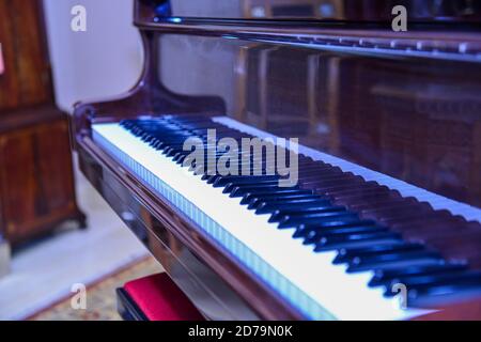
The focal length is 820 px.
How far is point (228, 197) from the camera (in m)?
0.86
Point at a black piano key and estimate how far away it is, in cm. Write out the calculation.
Position in the image: (414, 271)
Endpoints: (370, 280), (466, 265)
Apparent size = sqrt((466 - 370)^2 + (280 - 265)^2) = 97 px
Physical size: about 8.0 cm
Distance = focal length * physical size / apparent size = 820 * 8.0 / 97 = 67.6 cm
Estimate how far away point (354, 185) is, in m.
0.81
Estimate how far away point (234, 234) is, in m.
0.77
